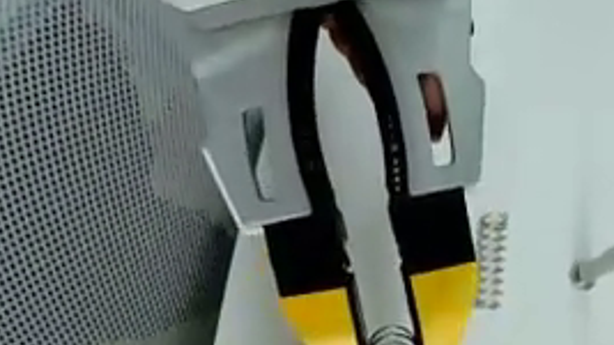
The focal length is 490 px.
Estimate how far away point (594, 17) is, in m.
0.366
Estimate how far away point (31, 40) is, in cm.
16.0
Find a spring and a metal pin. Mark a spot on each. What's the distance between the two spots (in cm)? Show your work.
Spring: pixel (490, 238), depth ≈ 28.0 cm
Metal pin: pixel (589, 270), depth ≈ 25.7 cm
Difference in the image plane ≈ 5.7 cm
Depth difference = 28.0 - 25.7 = 2.3 cm
Total distance = √(difference in the image plane² + depth difference²) = √(5.7² + 2.3²) = 6.1 cm
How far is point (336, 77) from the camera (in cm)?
32.0
